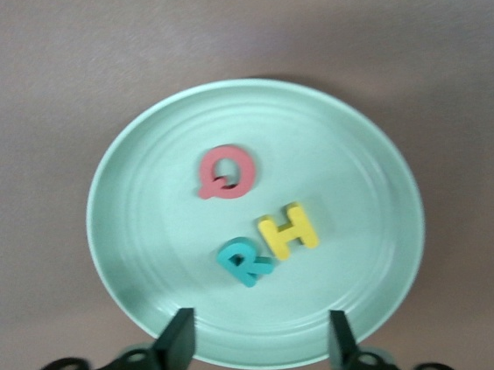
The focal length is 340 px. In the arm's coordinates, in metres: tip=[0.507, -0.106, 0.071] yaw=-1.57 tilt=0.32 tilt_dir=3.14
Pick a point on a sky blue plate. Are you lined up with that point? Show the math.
Sky blue plate: at (156, 236)
Spot straight below the gripper: (266, 263)
Offset right in the picture ≈ -0.073 m
Offset up in the picture ≈ 0.017 m
Picture right, in the arm's axes = (cos(yaw), sin(yaw)) = (cos(-1.57), sin(-1.57)) = (0.001, -1.000)
Picture up, in the arm's axes = (-sin(yaw), cos(yaw)) = (1.000, 0.001)
Move = offset right · picture right + offset up · picture up = -0.073 · (0.001, -1.000) + 0.017 · (1.000, 0.001) = (0.017, 0.073) m
Goal = tip + move = (0.507, -0.106) + (0.017, 0.073) = (0.524, -0.033) m
Distance to move = √(0.017² + 0.073²) = 0.075 m
Lined up (within 0.02 m)? 0.075 ≥ 0.02, so no
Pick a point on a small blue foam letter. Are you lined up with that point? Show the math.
Small blue foam letter: at (238, 256)
Spot straight below the gripper: (266, 263)
Offset right in the picture ≈ -0.019 m
Offset up in the picture ≈ 0.002 m
Picture right, in the arm's axes = (cos(yaw), sin(yaw)) = (cos(-1.57), sin(-1.57)) = (0.001, -1.000)
Picture up, in the arm's axes = (-sin(yaw), cos(yaw)) = (1.000, 0.001)
Move = offset right · picture right + offset up · picture up = -0.019 · (0.001, -1.000) + 0.002 · (1.000, 0.001) = (0.002, 0.019) m
Goal = tip + move = (0.507, -0.106) + (0.002, 0.019) = (0.509, -0.087) m
Distance to move = √(0.002² + 0.019²) = 0.019 m
Lined up (within 0.02 m)? 0.019 < 0.02, so yes
